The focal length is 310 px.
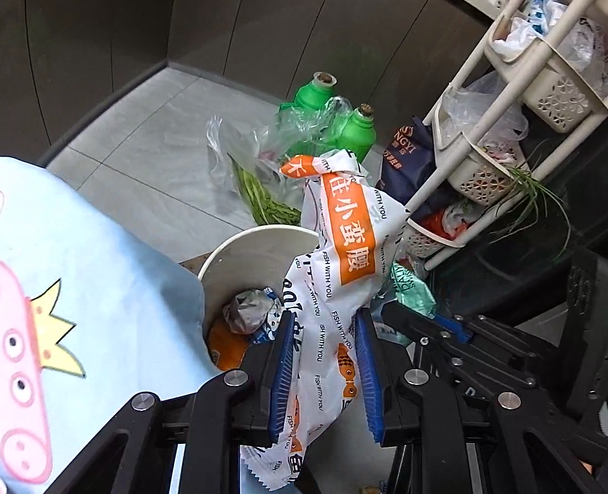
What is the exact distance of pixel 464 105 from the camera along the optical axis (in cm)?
67.5

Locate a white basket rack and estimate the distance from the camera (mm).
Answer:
(561, 99), 386 mm

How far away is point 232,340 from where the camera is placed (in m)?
0.420

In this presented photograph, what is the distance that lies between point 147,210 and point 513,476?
937 mm

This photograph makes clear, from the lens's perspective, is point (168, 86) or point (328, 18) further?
point (168, 86)

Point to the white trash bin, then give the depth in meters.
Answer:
[254,239], 0.336 meters

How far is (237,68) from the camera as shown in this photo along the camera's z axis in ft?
3.625

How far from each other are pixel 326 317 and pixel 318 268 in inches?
0.77

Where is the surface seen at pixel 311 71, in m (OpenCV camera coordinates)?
(0.017, -0.665, 1.034)

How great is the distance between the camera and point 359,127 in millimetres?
755

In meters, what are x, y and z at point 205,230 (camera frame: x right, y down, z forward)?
(-0.280, -0.046, 0.845)

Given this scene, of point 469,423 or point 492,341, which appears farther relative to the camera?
point 492,341

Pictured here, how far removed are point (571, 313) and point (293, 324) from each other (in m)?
0.159

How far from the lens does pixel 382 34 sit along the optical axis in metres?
0.832

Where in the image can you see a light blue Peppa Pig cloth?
(34, 286)

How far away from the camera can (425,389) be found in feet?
0.224

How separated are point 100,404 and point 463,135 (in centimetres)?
71.3

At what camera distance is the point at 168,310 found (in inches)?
6.80

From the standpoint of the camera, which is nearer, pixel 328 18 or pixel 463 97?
pixel 463 97

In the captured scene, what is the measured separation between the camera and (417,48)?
830mm
